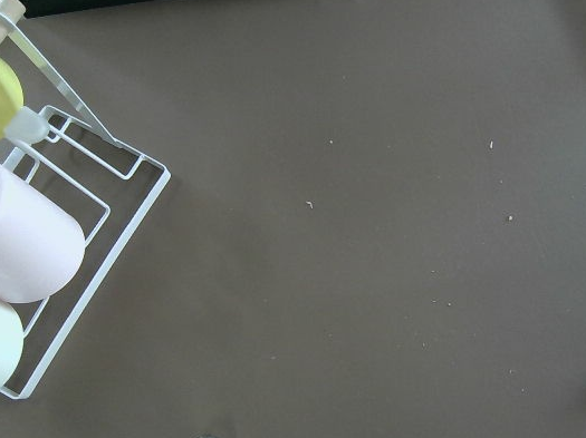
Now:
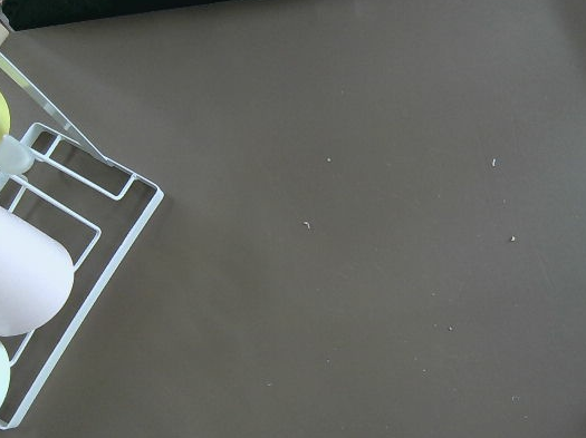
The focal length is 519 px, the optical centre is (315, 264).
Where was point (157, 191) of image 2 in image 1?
[165, 171]
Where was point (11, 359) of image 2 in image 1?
[24, 330]
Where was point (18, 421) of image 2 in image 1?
[29, 393]
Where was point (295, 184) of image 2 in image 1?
[298, 165]
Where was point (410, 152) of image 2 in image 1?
[410, 134]
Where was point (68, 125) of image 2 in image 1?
[80, 105]
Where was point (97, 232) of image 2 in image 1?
[107, 210]
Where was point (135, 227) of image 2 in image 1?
[143, 206]
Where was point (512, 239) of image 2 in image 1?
[510, 218]
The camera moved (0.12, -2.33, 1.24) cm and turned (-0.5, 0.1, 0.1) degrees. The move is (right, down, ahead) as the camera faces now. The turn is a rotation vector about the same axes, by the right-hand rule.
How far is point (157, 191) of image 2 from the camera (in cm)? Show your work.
Same point in image 1: (165, 171)
Lens distortion: small
With the camera's turn undone = (165, 171) rotated by (0.5, -0.1, -0.1) degrees = (164, 167)
Parallax in y = 167 − 191 = -24 px
Pixels from centre = 167 − 264 = -97 px
Depth = (focal length × move down − pixels from centre × move ahead) / parallax = (519 × (-2.33) − (-97) × 1.24) / (-24) = (-1209.27 − (-120.28)) / (-24) = -1088.99 / (-24) = 45.4 cm
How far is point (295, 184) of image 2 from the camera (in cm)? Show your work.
Same point in image 1: (298, 165)
Lens distortion: small
With the camera's turn undone = (298, 165) rotated by (0.5, -0.1, -0.1) degrees = (297, 160)
Parallax in y = 160 − 184 = -24 px
Pixels from centre = 160 − 264 = -104 px
Depth = (focal length × move down − pixels from centre × move ahead) / parallax = (519 × (-2.33) − (-104) × 1.24) / (-24) = (-1209.27 − (-128.96)) / (-24) = -1080.31 / (-24) = 45.0 cm
